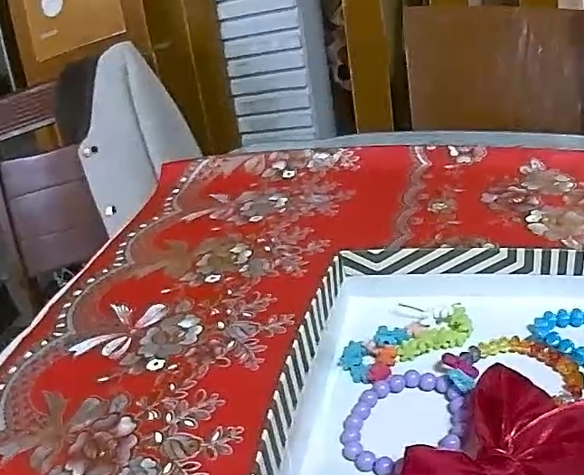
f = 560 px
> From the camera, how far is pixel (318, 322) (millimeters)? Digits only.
314
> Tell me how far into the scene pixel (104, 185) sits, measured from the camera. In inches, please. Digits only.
40.4
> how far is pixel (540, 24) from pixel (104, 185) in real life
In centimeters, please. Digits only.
85.1
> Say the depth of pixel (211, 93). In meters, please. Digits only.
1.246
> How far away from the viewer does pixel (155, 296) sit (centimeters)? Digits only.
44.2
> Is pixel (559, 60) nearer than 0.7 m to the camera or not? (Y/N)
N
